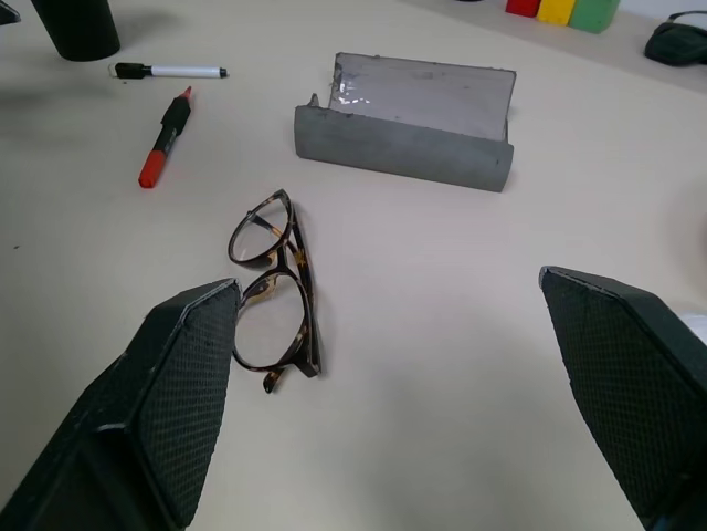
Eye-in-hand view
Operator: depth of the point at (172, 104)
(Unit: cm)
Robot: 36.2 cm
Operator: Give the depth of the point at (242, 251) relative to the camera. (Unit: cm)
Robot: 26.4 cm
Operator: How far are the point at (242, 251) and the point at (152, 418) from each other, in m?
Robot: 0.209 m
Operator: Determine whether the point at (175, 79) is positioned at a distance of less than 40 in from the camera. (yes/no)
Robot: Yes
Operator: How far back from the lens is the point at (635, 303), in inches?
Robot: 2.8 in
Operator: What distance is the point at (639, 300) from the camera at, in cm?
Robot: 7.3 cm
